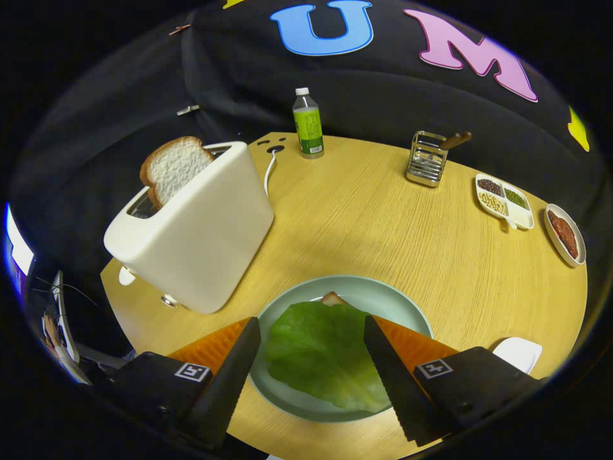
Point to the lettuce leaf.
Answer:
(322, 354)

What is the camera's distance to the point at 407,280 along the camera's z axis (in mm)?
251

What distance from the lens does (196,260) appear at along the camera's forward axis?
0.198 m

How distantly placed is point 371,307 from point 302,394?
0.475 feet

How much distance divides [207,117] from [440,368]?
107.6 cm

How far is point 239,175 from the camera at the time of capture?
236mm

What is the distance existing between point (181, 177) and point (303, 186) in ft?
0.891

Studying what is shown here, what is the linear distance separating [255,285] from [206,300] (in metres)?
0.080

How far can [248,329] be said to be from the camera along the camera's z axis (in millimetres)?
121

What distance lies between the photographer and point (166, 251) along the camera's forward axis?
161 millimetres

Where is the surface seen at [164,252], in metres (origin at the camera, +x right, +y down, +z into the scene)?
(-0.130, 0.022, 0.159)

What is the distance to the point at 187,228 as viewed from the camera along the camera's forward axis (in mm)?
180

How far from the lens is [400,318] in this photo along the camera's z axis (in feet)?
0.666

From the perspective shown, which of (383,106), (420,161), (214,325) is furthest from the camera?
(383,106)

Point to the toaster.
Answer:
(194, 236)

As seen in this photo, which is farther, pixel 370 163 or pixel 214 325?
pixel 370 163

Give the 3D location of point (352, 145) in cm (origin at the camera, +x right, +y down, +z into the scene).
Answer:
(12.8, -27.9, 54.9)

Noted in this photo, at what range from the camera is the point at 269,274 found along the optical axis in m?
0.296

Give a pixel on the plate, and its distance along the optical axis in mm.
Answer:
[392,300], 213 mm
